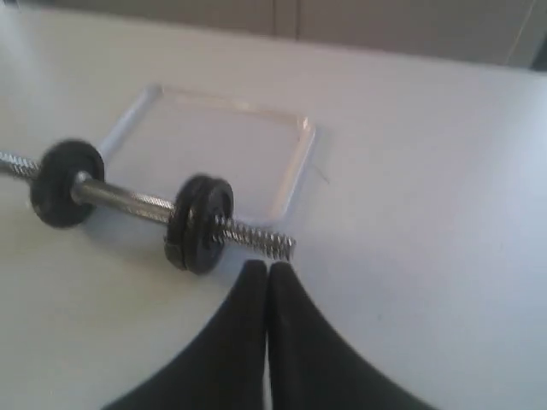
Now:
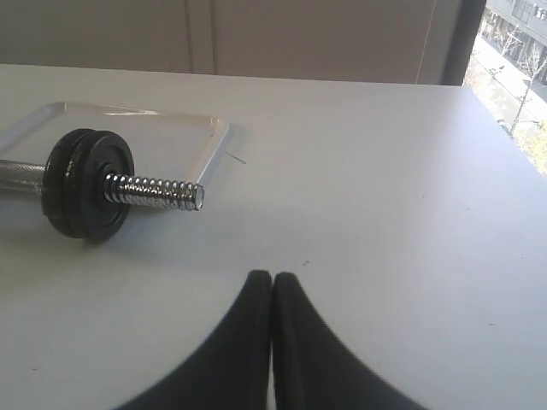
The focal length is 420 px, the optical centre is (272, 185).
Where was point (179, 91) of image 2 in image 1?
[267, 76]
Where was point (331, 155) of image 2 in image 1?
[416, 178]
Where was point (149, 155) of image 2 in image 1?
[241, 165]
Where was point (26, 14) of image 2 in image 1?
out of view
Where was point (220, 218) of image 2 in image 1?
[306, 250]
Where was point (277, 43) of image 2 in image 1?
[370, 14]
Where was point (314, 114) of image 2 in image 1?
[403, 119]
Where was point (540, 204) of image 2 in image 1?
out of view
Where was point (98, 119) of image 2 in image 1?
[193, 112]
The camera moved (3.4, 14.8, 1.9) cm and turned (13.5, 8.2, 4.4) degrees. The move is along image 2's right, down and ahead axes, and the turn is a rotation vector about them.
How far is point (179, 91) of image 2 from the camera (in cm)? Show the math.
In image 1: (267, 76)
Lens distortion: small
Without the rotation = (267, 76) rotated by (-13.5, -8.2, -4.4) degrees = (203, 180)
Shift in y = 180 - 91 = 89 px
Pixels from centre = 180 - 185 = -5 px
Depth = (focal length × move down - pixels from centre × move ahead) / shift = (420 × 14.8 - (-5) × 1.9) / 89 = (6216 - (-9.5)) / 89 = 6225.5 / 89 = 69.9 cm
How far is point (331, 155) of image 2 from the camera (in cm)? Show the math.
In image 1: (416, 178)
Lens distortion: small
Without the rotation = (416, 178) rotated by (-13.5, -8.2, -4.4) degrees = (356, 268)
Shift in y = 268 - 155 = 113 px
Pixels from centre = 268 - 185 = 83 px
Depth = (focal length × move down - pixels from centre × move ahead) / shift = (420 × 14.8 - 83 × 1.9) / 113 = (6216 - 157.7) / 113 = 6058.3 / 113 = 53.6 cm
